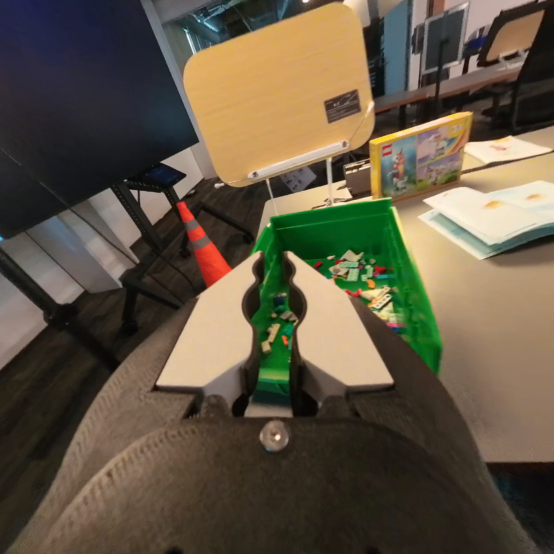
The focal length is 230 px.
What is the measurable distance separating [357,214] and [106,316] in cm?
220.9

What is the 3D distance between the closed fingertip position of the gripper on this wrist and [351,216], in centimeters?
30.1

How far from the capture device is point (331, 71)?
44.2 centimetres

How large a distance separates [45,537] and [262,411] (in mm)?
260

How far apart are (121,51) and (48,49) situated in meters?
0.509

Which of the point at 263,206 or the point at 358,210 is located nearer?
the point at 358,210

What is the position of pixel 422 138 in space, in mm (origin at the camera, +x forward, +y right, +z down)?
(491, 307, -293)

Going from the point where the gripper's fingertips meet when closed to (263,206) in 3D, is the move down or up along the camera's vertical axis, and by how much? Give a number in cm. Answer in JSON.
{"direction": "up", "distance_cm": 87.7}

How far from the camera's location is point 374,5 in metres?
0.611

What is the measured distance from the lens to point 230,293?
0.321 feet

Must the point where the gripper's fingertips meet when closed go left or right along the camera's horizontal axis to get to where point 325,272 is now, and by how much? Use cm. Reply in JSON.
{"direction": "right", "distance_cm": 8.9}

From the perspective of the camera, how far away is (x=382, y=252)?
42.3 centimetres

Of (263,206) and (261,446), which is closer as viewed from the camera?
(261,446)

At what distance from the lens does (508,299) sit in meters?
0.296

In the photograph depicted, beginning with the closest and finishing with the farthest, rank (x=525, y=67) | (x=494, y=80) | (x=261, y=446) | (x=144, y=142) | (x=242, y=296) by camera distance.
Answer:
(x=261, y=446) < (x=242, y=296) < (x=144, y=142) < (x=525, y=67) < (x=494, y=80)

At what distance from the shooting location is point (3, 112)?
0.795 metres

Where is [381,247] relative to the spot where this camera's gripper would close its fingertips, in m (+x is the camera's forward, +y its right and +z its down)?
(0.268, 0.188, -0.039)

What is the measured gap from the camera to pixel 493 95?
1.774 meters

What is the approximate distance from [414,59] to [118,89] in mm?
6170

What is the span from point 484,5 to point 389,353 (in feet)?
26.003

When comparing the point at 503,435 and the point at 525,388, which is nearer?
the point at 503,435

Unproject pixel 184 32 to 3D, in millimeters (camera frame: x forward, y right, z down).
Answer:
(4475, -1775, -4714)

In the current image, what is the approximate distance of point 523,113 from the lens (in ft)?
5.525

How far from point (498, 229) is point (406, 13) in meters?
6.777

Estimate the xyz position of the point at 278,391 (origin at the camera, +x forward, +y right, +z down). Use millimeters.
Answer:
(274, 2, 136)

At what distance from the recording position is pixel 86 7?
3.762 feet

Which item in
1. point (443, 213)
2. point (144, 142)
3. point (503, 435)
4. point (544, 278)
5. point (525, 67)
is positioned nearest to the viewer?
point (503, 435)
